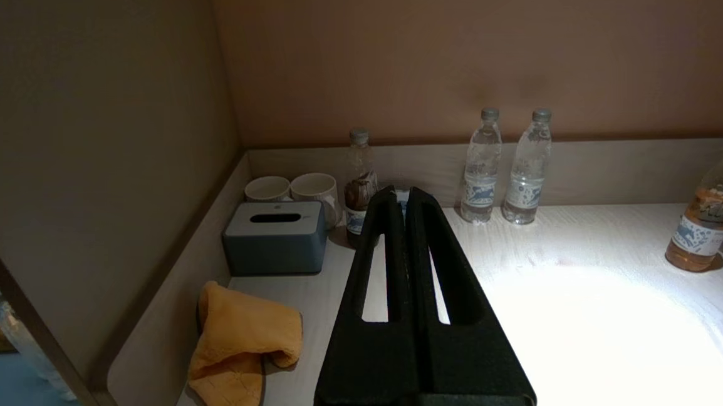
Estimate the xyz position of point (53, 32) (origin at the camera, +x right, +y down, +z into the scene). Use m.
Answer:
(-0.268, -0.148, 0.359)

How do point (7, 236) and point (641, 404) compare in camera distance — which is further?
point (641, 404)

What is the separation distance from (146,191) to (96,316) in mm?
159

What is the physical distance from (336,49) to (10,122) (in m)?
0.519

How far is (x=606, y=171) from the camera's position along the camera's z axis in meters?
0.836

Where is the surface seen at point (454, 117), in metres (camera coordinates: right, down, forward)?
(0.184, -0.168, 0.804)

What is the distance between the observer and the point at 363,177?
2.314 ft

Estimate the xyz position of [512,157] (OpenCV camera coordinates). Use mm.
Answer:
(299, -90, 807)

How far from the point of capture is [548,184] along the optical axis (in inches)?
33.58

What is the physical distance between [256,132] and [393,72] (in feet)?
0.965

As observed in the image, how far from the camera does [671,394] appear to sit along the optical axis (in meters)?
0.503

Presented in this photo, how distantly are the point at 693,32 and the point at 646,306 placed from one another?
1.583 ft

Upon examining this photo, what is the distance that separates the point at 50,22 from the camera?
1.164 feet

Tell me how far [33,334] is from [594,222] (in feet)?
2.957

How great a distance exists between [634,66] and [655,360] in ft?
1.687

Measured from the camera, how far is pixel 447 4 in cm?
68.9

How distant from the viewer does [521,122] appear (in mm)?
806

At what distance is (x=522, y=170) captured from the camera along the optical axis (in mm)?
778

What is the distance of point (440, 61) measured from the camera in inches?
29.25

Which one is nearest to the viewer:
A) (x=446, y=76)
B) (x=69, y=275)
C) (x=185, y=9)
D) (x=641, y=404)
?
(x=69, y=275)

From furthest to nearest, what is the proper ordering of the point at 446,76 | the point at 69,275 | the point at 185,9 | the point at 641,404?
the point at 446,76 → the point at 185,9 → the point at 641,404 → the point at 69,275

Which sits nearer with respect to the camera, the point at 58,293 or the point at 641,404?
the point at 58,293

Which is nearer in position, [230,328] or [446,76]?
[230,328]
